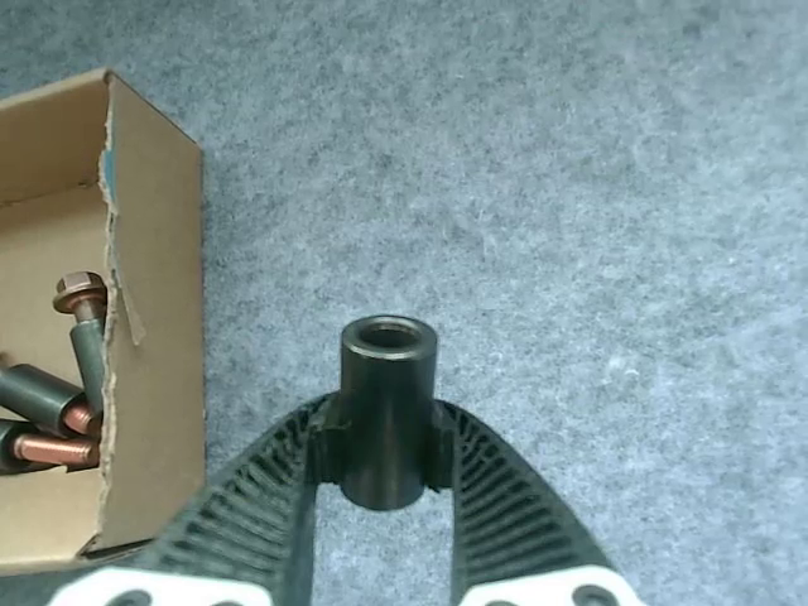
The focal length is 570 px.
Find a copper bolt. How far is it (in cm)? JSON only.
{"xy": [80, 297], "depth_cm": 21.0}
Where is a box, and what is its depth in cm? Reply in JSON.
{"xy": [73, 196], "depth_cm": 24.7}
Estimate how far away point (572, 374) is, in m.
0.176
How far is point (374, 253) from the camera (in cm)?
20.4
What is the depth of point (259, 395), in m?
0.202
